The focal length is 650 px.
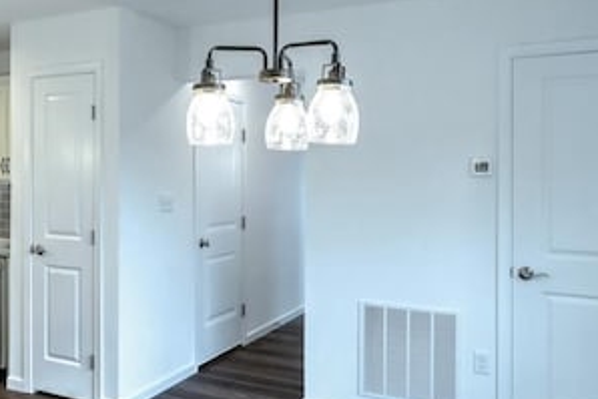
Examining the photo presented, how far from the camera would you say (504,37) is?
3631 millimetres

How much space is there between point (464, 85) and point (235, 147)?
2092 mm

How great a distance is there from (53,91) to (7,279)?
1322 millimetres

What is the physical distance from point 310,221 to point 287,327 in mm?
2334

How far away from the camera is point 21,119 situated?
3.90 metres

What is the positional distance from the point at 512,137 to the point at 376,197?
2.51 feet

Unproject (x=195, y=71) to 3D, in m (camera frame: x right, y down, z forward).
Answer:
(-0.70, -0.87, 4.30)

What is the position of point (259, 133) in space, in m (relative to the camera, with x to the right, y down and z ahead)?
(-0.36, -0.58, 5.62)

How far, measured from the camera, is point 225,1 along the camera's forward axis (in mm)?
3654

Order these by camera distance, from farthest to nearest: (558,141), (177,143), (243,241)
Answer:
(243,241) → (177,143) → (558,141)

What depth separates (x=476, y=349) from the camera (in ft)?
12.2

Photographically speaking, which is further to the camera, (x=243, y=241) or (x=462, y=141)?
(x=243, y=241)

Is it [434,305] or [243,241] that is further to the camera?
[243,241]

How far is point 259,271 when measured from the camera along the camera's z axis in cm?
568

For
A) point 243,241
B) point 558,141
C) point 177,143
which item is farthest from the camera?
point 243,241

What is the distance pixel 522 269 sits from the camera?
11.9 ft

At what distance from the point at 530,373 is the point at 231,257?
233 cm

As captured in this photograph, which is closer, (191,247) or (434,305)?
(434,305)

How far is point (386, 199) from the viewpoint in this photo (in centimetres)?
385

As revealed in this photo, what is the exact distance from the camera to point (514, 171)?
364 cm

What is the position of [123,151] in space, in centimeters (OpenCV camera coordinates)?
(-106, -29, 376)

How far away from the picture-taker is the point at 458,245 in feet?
12.2

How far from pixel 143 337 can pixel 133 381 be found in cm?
27
